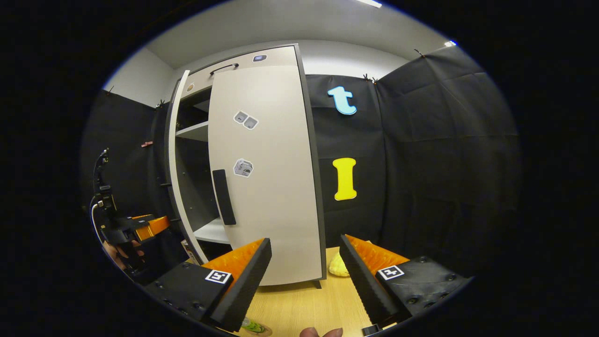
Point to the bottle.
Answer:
[253, 326]

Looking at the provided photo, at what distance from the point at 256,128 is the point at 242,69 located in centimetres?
26.9

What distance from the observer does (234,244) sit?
38.5 cm

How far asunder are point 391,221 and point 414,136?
0.69 metres

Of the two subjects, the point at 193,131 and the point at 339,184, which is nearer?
the point at 193,131

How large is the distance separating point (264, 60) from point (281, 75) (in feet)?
0.38

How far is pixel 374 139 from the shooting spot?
0.99 metres

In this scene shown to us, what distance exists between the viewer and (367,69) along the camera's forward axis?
1.05m

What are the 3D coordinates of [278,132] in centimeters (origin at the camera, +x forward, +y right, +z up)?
(37.2, -5.8, 11.6)

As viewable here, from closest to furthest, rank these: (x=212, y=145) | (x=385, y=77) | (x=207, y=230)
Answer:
(x=212, y=145)
(x=207, y=230)
(x=385, y=77)

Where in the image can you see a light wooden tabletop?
[304,304]

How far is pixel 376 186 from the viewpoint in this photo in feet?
3.29

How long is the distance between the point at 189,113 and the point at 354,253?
2.383 feet

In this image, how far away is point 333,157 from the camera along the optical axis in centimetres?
98.8

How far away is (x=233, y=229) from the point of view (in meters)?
0.38

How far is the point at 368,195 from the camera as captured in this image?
3.298ft

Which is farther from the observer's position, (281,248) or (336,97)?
(336,97)

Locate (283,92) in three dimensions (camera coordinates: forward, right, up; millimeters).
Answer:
(365, -47, 254)

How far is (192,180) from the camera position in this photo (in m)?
0.50
